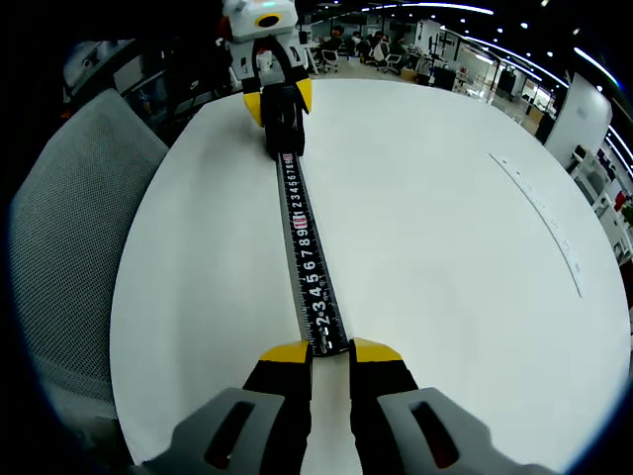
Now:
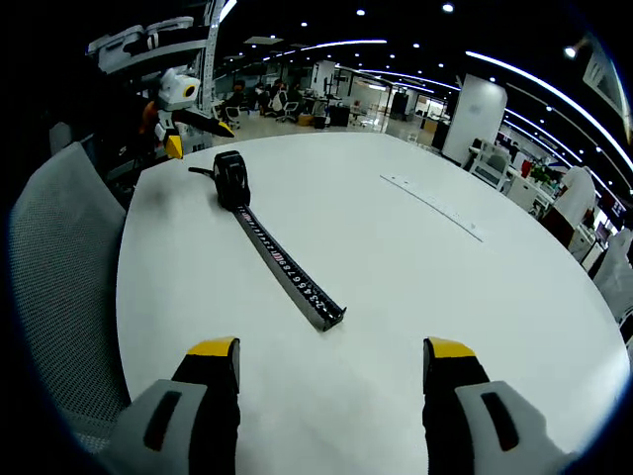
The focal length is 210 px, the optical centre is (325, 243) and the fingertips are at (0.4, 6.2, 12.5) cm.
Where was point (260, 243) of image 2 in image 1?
[285, 200]
